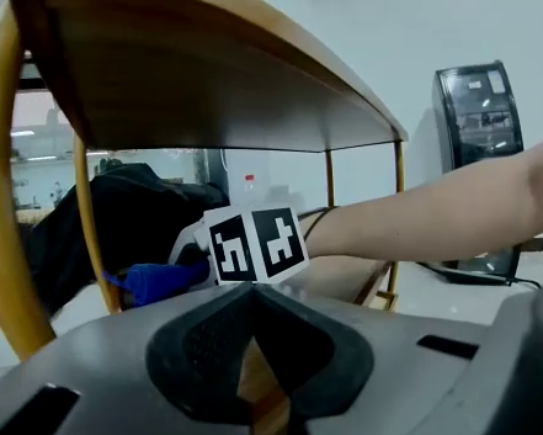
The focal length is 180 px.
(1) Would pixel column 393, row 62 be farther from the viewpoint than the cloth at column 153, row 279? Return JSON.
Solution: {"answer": true}
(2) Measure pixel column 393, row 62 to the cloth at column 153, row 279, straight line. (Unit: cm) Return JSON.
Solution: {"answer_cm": 173.4}
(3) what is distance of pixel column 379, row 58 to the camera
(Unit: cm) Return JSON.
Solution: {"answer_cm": 99.8}
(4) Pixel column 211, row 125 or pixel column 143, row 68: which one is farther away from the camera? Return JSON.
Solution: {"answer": "pixel column 211, row 125"}
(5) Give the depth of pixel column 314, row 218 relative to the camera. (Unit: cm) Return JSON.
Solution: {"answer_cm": 20.7}
